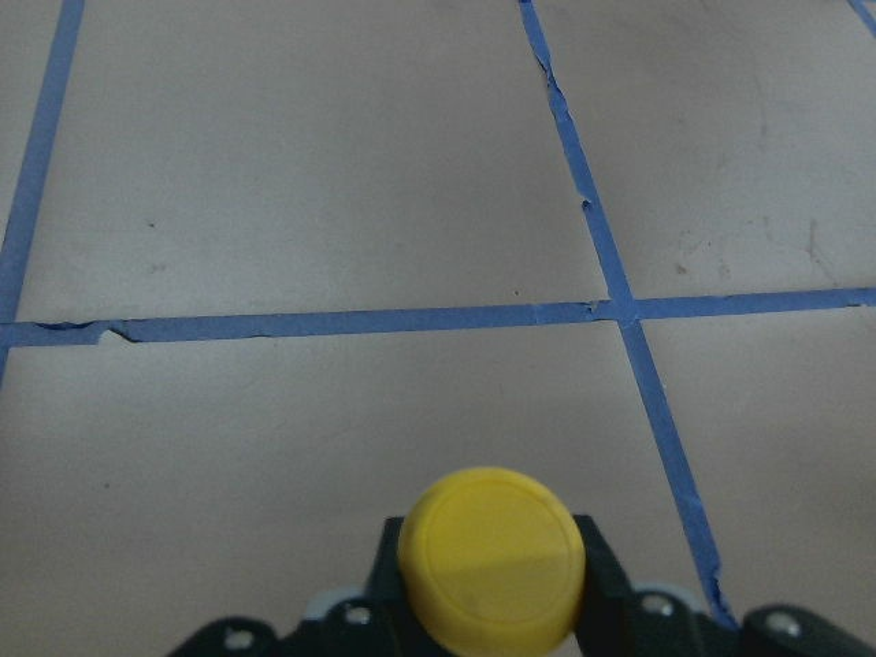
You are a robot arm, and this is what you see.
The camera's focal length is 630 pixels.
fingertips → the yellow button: 2.0cm
